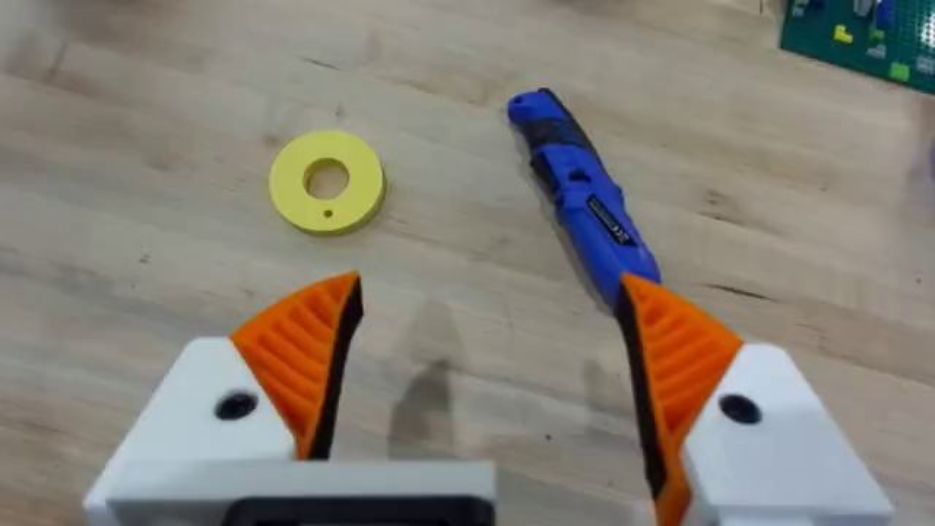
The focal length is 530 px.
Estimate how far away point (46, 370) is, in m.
0.387
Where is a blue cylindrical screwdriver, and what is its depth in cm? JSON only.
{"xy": [580, 197], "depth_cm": 37.7}
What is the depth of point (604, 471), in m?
0.392
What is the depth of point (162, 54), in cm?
47.0
